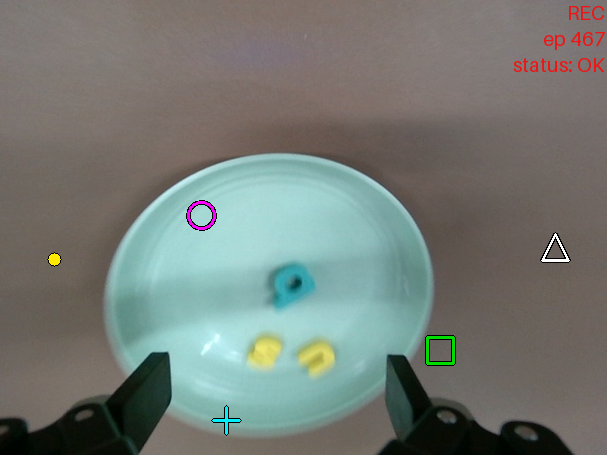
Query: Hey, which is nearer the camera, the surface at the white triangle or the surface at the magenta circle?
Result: surface at the magenta circle
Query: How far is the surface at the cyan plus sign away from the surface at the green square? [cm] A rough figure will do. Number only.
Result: 17
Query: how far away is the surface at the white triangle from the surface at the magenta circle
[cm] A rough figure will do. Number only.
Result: 25
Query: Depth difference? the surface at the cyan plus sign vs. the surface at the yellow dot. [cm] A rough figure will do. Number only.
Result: 4
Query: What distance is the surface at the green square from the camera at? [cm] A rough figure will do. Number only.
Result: 29
